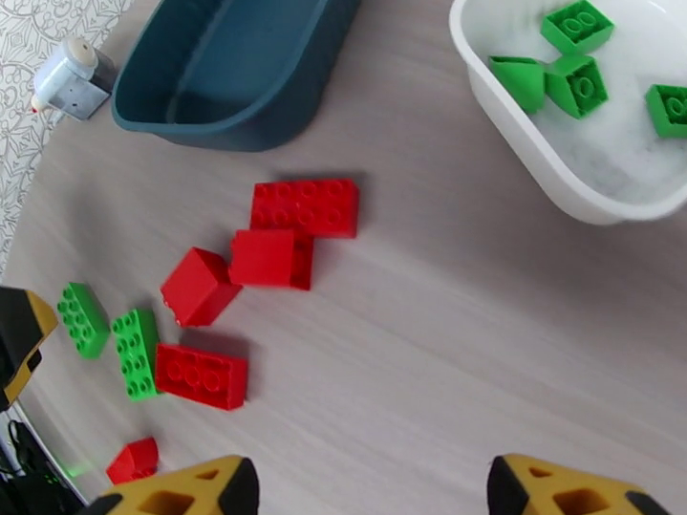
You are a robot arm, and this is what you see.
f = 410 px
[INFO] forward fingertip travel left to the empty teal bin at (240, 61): 26.5 cm
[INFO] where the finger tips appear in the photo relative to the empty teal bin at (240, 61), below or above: below
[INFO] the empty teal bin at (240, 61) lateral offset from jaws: 11.4 cm to the left
